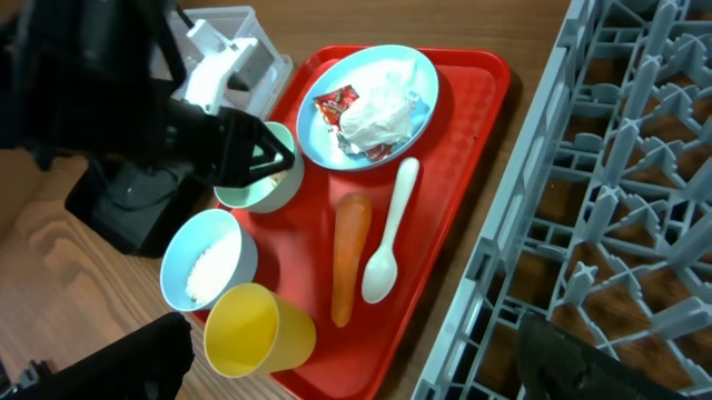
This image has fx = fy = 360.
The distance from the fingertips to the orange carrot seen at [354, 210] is 26.6cm.
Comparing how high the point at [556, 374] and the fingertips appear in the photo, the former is lower.
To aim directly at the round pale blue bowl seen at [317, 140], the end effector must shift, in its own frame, down.
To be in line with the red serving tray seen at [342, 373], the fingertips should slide 1.0cm to the left.
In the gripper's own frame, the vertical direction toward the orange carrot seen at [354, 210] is down.
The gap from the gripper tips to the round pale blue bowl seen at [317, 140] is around 38.4cm.
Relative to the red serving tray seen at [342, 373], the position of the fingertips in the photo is higher.
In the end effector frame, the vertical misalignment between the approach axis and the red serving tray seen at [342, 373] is 21.0cm down.
